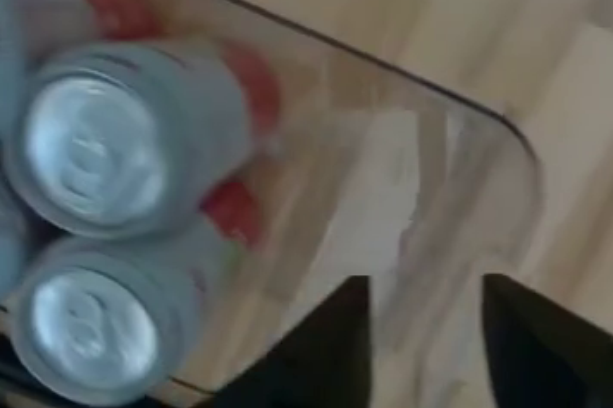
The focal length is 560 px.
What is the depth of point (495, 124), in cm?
28.0
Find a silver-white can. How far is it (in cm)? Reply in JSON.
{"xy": [148, 116], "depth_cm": 16.9}
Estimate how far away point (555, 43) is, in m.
0.27
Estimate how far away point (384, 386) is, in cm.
33.3
